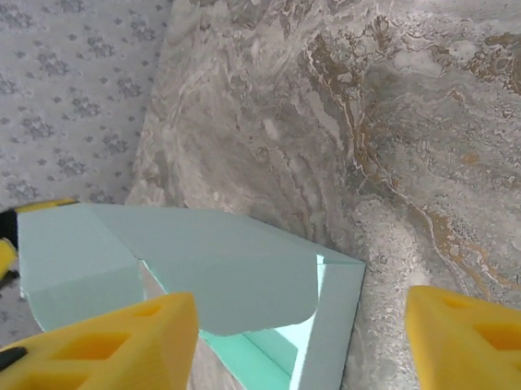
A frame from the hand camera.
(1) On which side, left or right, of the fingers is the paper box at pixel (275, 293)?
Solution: Confirmed: left.
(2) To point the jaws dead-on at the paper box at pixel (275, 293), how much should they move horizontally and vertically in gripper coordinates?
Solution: It's 1.2 cm left and 7.3 cm down in the gripper's frame.
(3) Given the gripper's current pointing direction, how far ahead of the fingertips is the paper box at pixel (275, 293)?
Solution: 7.9 cm forward.
